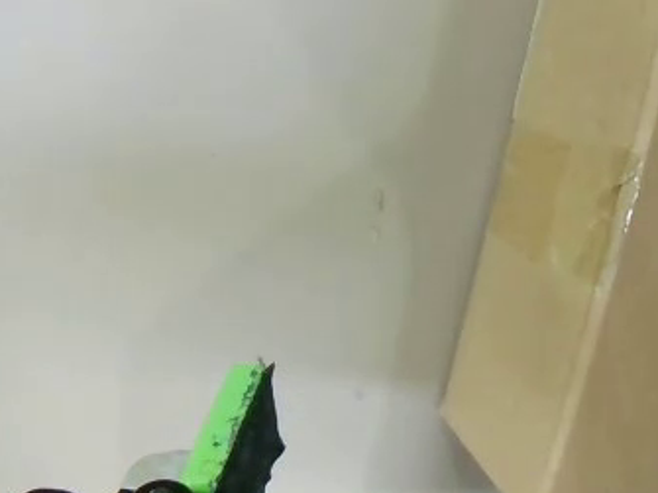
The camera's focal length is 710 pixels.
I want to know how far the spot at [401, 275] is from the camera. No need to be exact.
0.32 m
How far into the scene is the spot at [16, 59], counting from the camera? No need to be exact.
0.26 m
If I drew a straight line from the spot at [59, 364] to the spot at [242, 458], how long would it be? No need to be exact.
0.20 m
